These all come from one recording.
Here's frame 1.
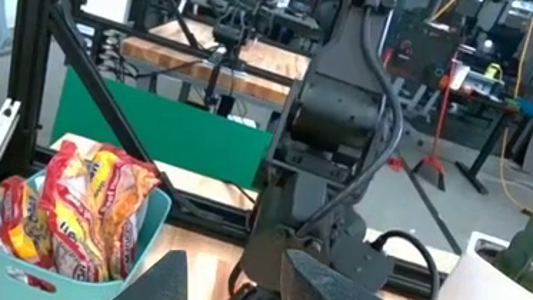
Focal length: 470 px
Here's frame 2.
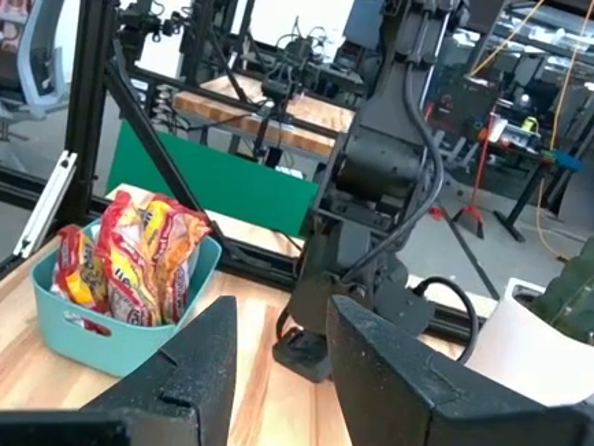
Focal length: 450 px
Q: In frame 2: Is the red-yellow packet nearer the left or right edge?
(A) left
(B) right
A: A
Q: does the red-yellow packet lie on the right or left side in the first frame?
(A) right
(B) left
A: B
